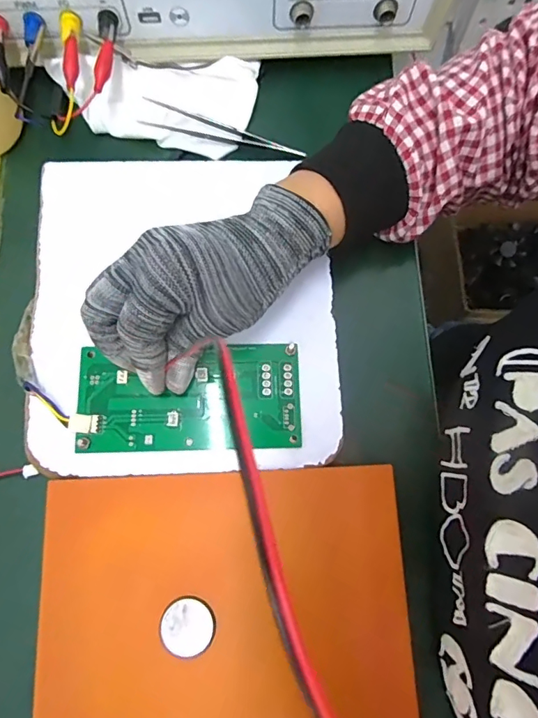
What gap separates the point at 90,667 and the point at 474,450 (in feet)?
0.790

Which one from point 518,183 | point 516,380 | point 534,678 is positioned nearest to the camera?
point 534,678

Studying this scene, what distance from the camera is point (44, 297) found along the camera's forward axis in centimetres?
29.8

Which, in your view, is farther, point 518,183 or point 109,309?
point 518,183

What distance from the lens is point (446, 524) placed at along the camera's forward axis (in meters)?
0.252

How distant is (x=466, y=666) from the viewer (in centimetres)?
22.4

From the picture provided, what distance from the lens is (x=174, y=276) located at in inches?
8.93

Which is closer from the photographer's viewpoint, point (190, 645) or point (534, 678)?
point (534, 678)

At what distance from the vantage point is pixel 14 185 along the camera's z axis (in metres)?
0.332

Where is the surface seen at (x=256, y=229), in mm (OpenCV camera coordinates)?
(-7, -70, 251)

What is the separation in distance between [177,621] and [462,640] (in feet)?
0.483

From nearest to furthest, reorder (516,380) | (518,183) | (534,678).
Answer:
(534,678), (516,380), (518,183)

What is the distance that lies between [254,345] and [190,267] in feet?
0.264

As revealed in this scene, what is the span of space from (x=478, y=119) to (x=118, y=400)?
269 mm

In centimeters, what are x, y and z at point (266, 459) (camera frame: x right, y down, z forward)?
(-0.1, 6.0, 27.8)

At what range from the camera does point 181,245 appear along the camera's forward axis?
0.743ft

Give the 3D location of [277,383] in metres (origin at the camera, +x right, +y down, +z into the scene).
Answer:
(0.005, 0.015, 0.288)

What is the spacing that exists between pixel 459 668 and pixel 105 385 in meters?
0.244

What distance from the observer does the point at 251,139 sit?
1.100ft

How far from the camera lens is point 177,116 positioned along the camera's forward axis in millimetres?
334

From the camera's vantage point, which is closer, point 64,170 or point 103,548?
point 103,548

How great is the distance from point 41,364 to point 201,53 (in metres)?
0.252

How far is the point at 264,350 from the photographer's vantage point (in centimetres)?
29.3
